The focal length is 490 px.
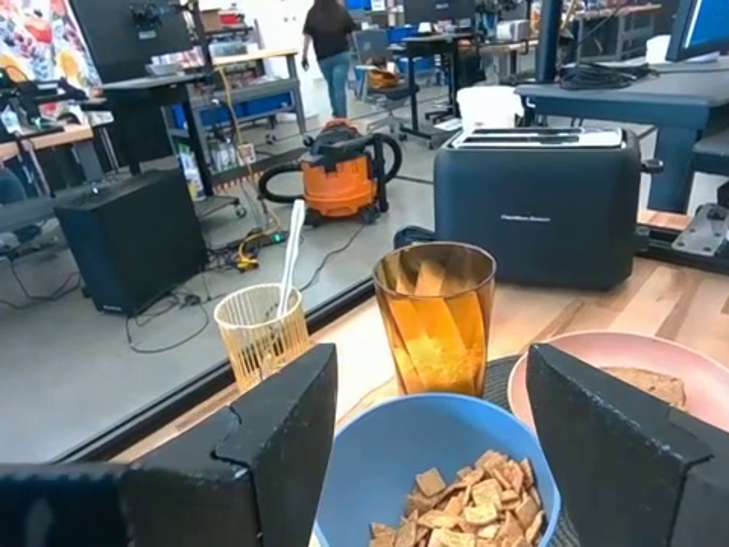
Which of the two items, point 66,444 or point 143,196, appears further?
point 143,196

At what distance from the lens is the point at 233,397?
1.648 ft

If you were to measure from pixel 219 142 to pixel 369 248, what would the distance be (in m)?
1.69

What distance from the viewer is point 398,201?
357.0 cm

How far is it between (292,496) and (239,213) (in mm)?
3773

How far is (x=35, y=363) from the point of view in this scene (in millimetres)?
2256

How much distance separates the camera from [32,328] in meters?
2.54

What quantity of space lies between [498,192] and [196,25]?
3252 millimetres

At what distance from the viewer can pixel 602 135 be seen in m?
0.56

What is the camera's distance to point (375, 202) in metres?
3.38

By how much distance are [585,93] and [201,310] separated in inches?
79.51

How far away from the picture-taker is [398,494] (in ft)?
1.16

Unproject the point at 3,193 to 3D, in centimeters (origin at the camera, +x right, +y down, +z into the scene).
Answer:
(-187.0, -41.5, 263.2)

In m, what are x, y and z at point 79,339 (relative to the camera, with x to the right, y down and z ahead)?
(-1.352, 0.315, 2.394)

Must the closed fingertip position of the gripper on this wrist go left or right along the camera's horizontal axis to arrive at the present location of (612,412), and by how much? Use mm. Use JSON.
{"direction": "right", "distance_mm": 21}

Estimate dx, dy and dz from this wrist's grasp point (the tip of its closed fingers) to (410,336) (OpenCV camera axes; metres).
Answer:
(0.018, 0.025, 0.246)

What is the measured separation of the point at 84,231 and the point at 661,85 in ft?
7.67

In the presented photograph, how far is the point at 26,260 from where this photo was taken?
3.04 m

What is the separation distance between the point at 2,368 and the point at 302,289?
54.26 inches

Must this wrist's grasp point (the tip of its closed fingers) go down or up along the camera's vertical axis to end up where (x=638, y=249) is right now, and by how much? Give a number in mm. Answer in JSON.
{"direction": "up", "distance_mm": 53}

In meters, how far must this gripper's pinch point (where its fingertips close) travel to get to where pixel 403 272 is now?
0.29

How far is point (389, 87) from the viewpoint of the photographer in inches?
202.74

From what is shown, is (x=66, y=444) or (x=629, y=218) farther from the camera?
(x=66, y=444)

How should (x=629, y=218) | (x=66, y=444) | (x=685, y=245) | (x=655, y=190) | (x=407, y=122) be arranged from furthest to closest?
1. (x=407, y=122)
2. (x=66, y=444)
3. (x=655, y=190)
4. (x=685, y=245)
5. (x=629, y=218)

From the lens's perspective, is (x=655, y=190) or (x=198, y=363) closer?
(x=655, y=190)

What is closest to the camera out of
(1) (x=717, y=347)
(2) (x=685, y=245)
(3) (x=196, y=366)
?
(1) (x=717, y=347)

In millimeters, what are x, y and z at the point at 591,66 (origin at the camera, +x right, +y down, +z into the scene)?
(521, -476, 1101)
